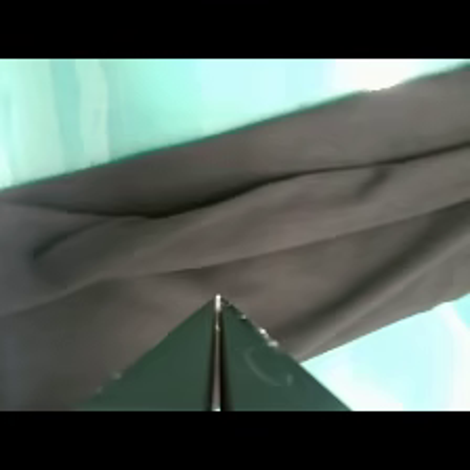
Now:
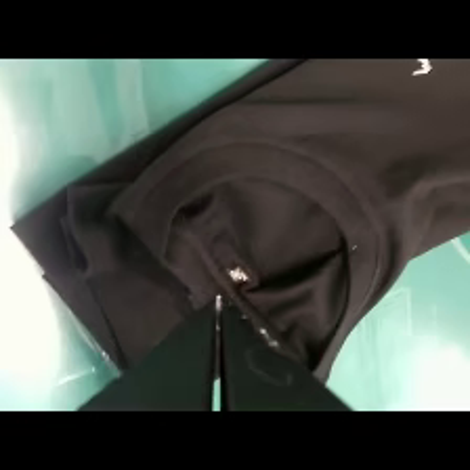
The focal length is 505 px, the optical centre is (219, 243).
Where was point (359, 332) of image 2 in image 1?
hidden
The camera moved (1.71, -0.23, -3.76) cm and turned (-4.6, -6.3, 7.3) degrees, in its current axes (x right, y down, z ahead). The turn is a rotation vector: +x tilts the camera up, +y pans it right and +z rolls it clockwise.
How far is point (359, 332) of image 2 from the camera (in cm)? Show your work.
Same point in image 1: hidden, so can't triangulate
Estimated depth ≈ 42.1 cm
